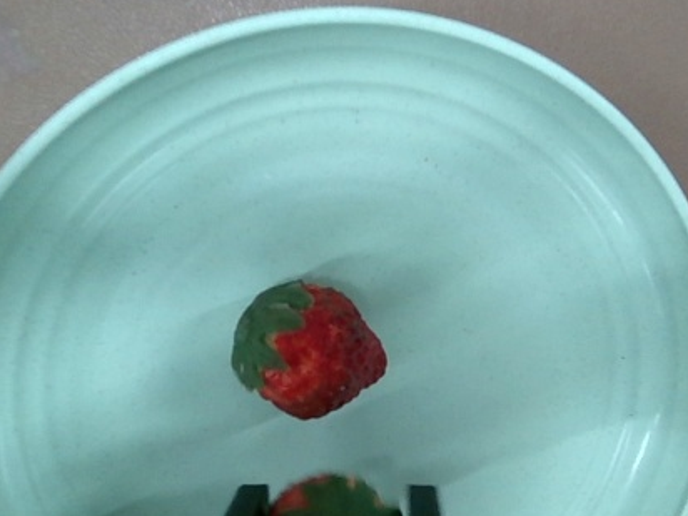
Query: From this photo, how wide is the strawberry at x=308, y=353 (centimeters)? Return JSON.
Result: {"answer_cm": 3.1}
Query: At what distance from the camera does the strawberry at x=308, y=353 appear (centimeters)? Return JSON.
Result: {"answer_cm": 14.2}
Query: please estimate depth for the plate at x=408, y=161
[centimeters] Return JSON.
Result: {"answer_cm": 16.2}
